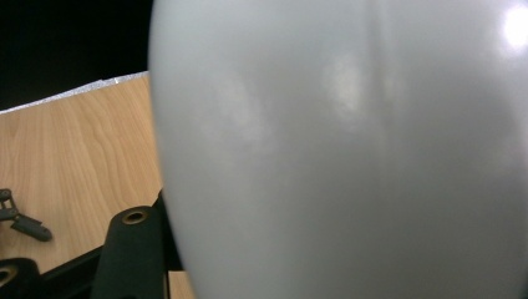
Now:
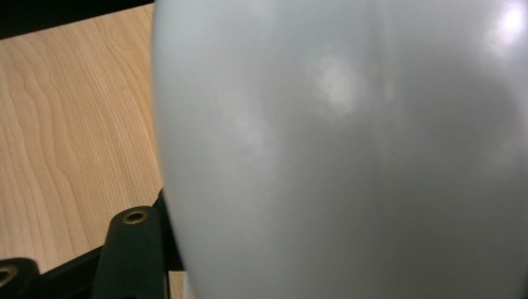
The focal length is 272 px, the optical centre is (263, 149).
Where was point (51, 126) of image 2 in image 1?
[116, 168]
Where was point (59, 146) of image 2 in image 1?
[123, 184]
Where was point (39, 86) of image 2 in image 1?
[104, 134]
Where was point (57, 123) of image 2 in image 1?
[120, 166]
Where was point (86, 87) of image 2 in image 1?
[140, 137]
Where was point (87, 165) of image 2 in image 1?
[145, 200]
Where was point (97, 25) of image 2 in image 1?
[145, 83]
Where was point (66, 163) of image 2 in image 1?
[129, 198]
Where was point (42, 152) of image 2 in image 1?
[111, 189]
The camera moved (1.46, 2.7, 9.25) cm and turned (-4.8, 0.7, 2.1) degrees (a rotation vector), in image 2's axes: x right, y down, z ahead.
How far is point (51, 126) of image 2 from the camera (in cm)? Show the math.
Same point in image 1: (116, 168)
Lens distortion: small
With the camera's turn undone = (116, 168) rotated by (4.8, -0.7, -2.1) degrees = (113, 151)
Parallax in x = 113 - 51 = 62 px
Pixels from centre = 113 - 263 = -150 px
Depth = (focal length · move right - pixels from centre · move ahead) / parallax = (272 · 1.46 - (-150) · 9.25) / 62 = (397.12 - (-1387.5)) / 62 = 1784.62 / 62 = 28.8 cm
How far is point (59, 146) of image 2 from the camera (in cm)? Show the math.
Same point in image 1: (123, 184)
Lens distortion: small
With the camera's turn undone = (123, 184) rotated by (4.8, -0.7, -2.1) degrees = (121, 166)
Parallax in x = 121 - 59 = 62 px
Pixels from centre = 121 - 263 = -142 px
Depth = (focal length · move right - pixels from centre · move ahead) / parallax = (272 · 1.46 - (-142) · 9.25) / 62 = (397.12 - (-1313.5)) / 62 = 1710.62 / 62 = 27.6 cm
